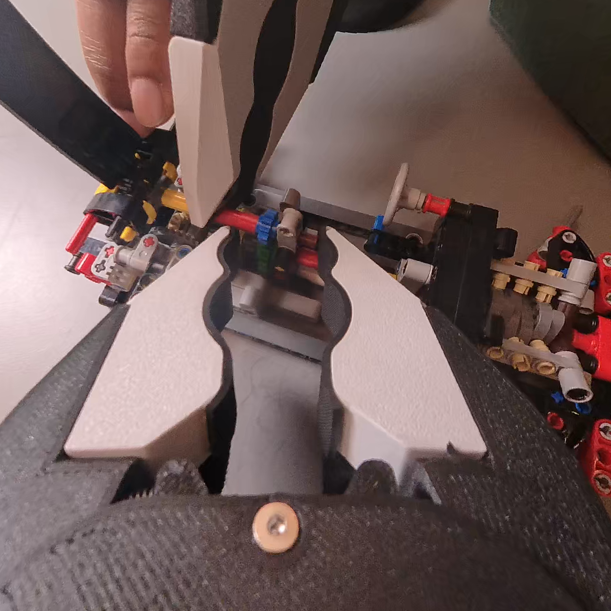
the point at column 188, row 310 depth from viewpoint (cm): 9.1
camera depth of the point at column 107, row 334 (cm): 8.4
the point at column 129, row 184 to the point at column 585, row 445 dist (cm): 18.3
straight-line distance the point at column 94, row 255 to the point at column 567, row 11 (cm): 25.9
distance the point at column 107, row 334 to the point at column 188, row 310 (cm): 1.9
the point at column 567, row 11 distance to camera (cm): 18.9
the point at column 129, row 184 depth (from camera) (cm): 13.5
